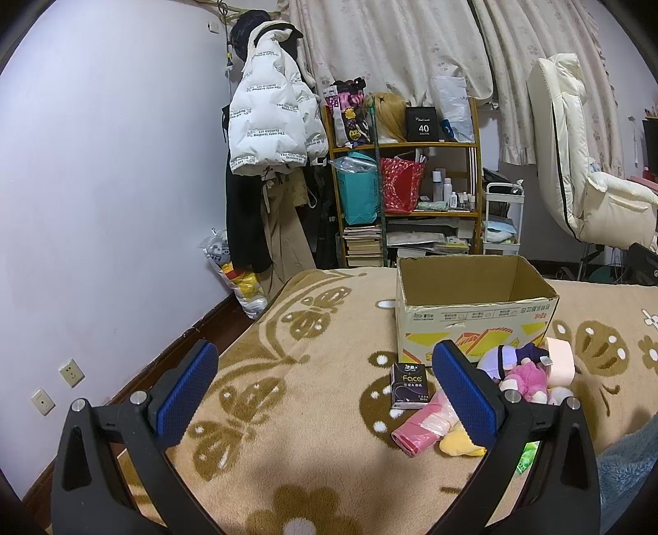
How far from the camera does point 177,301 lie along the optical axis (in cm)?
103.7

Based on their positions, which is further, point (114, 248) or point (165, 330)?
point (165, 330)

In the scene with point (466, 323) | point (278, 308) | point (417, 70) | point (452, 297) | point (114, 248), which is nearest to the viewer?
point (466, 323)

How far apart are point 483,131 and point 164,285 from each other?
5.815 feet

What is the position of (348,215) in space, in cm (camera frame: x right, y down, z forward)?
(10.5, -24.5, 116.2)

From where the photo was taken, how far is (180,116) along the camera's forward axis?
0.906m

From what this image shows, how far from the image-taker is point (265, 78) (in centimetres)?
77.0

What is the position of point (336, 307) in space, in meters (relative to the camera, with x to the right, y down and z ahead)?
(0.023, 0.080, 0.517)

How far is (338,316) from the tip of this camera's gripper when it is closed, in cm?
36.3

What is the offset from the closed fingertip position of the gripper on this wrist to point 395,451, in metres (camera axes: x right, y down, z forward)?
(0.081, 0.176, 0.099)

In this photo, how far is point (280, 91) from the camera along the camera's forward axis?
79.1cm

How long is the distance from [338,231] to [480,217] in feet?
2.328

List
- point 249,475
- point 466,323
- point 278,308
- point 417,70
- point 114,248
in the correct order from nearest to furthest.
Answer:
1. point 249,475
2. point 466,323
3. point 278,308
4. point 114,248
5. point 417,70

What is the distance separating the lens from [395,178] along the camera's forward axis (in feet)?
3.464

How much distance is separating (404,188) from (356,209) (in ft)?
0.789

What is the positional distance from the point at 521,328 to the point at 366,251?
95.7cm

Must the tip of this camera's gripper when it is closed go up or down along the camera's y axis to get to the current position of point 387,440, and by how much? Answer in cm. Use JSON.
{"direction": "down", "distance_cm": 16.9}

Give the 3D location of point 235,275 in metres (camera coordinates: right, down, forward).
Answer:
(-0.429, 0.033, 1.166)

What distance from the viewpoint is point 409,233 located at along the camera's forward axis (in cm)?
119.5

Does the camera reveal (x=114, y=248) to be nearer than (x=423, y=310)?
No

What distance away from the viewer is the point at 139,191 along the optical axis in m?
0.804

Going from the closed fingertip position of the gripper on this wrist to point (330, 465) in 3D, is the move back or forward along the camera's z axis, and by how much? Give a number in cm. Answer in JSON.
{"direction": "forward", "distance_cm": 9.4}

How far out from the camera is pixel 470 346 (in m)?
0.301

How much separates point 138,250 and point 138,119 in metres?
0.574

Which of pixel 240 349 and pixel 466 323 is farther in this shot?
pixel 240 349

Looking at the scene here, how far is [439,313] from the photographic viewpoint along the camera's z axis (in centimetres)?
28.1

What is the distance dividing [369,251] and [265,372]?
0.915 meters
